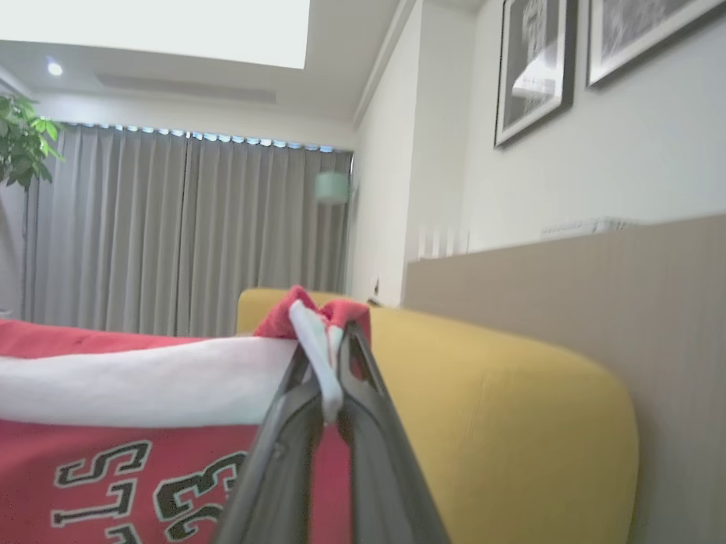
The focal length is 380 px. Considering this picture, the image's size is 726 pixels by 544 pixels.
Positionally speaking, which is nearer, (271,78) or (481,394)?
(481,394)

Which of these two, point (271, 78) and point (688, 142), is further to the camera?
point (271, 78)

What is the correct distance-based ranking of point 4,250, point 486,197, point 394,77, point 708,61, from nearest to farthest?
point 708,61 < point 486,197 < point 394,77 < point 4,250

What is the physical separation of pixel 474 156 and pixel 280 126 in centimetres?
232.2

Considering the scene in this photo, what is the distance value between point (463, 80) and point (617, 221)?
1.433 meters

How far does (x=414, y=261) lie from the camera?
5.907ft

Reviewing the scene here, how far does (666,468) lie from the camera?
560 millimetres

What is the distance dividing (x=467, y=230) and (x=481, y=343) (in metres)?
1.260

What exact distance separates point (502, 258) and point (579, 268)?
11.38 inches

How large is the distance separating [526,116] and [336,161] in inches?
100.28

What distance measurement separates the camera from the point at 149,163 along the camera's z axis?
3429mm

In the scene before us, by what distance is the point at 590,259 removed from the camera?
0.771 m

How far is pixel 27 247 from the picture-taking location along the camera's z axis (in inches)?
124.23

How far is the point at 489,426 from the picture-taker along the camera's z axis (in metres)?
0.542

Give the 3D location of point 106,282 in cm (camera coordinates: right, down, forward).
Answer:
(-233.0, 9.2, 329.0)

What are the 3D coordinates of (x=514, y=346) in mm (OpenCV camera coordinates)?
(251, 125, 654)

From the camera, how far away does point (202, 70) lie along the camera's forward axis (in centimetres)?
300.2

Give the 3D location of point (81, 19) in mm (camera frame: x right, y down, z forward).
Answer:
(-1757, -1593, 2312)

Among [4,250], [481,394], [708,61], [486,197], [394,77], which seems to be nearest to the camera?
[481,394]

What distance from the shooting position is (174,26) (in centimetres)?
243.2

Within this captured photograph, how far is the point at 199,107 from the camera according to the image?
3501 millimetres

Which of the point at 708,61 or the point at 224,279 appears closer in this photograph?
the point at 708,61

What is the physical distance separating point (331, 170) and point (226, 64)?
126.1cm
